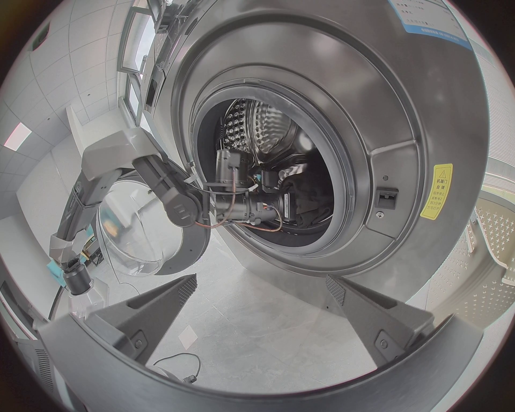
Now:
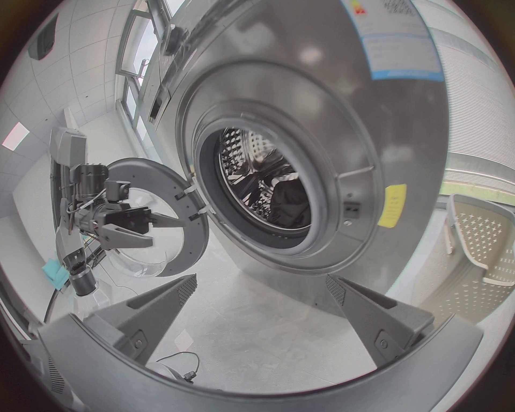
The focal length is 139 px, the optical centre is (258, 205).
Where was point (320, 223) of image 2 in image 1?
[344, 214]
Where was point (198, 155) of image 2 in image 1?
[196, 135]
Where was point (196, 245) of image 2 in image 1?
[197, 242]
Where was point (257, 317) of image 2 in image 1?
[262, 319]
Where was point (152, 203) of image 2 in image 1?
[149, 197]
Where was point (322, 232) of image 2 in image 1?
[345, 227]
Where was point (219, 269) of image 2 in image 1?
[223, 267]
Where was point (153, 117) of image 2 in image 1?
[149, 104]
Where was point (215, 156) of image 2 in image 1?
[216, 142]
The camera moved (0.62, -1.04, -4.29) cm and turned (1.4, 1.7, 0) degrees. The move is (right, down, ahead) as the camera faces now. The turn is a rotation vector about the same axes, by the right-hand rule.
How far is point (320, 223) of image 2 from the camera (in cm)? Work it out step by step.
Match in image 1: (344, 214)
Lens distortion: too large to triangulate
Estimated depth ≈ 19.8 cm
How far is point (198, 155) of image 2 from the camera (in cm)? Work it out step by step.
Match in image 1: (196, 135)
Lens distortion: too large to triangulate
Estimated depth ≈ 28.1 cm
